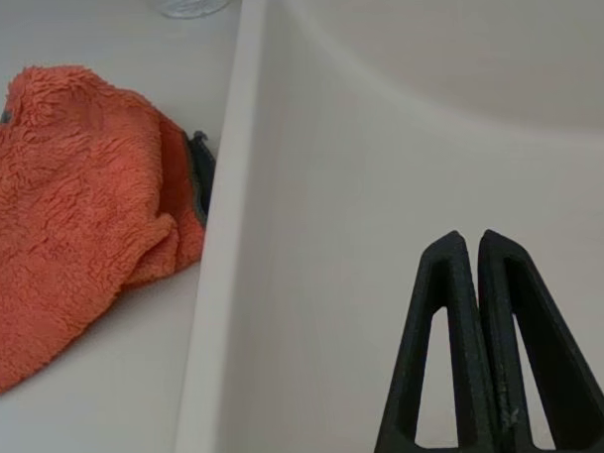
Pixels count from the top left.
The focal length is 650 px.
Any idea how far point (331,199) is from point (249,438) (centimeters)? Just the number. 16.6
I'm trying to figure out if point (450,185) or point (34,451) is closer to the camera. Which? point (34,451)
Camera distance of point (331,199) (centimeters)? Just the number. 38.1
